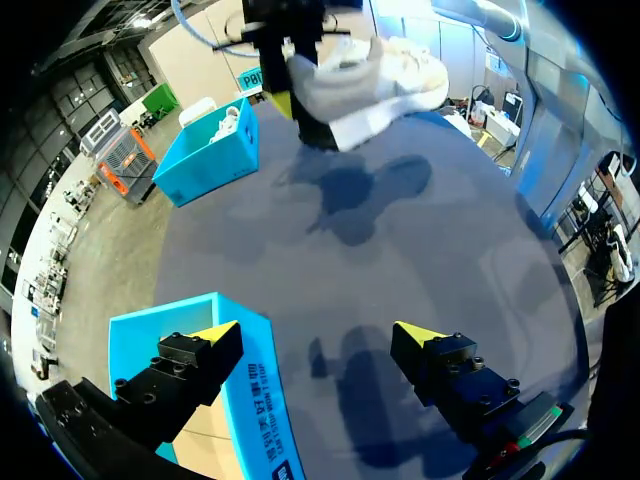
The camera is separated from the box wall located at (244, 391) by 18.2 cm.
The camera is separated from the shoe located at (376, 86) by 17.1 cm.
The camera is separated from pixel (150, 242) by 179.1 cm.
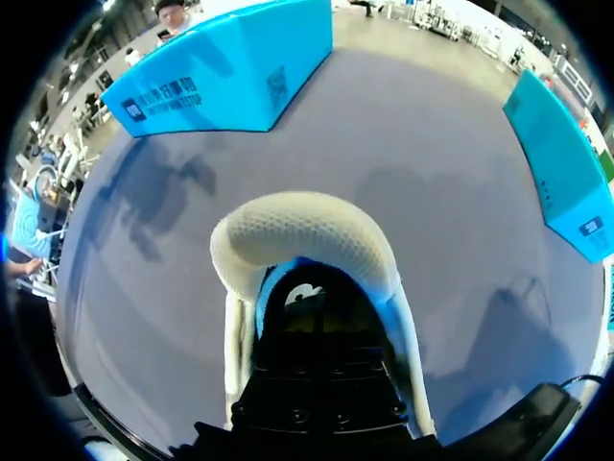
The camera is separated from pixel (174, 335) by 13.7 cm.
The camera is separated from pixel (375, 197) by 17.2 cm.
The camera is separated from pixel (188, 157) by 20.3 cm.
